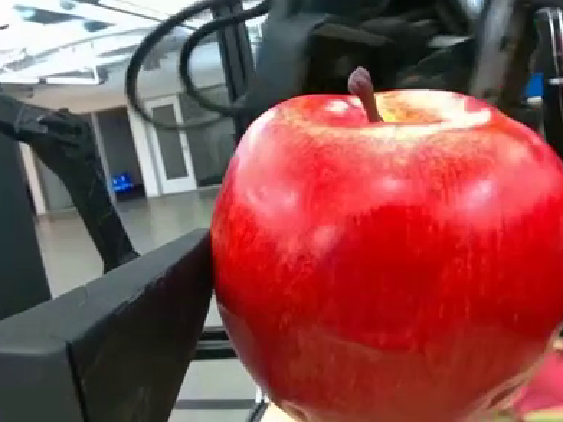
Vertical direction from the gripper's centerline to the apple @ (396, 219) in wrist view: up
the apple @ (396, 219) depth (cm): 7.6
